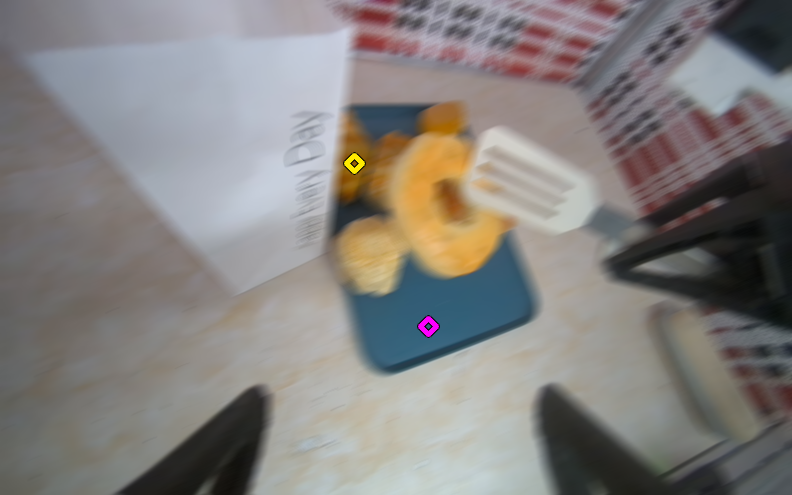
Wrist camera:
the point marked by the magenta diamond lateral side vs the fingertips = Right.
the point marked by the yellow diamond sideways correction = 2.4 inches left.
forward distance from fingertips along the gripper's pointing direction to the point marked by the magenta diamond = 8.6 inches.
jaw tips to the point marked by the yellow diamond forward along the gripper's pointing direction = 12.6 inches.
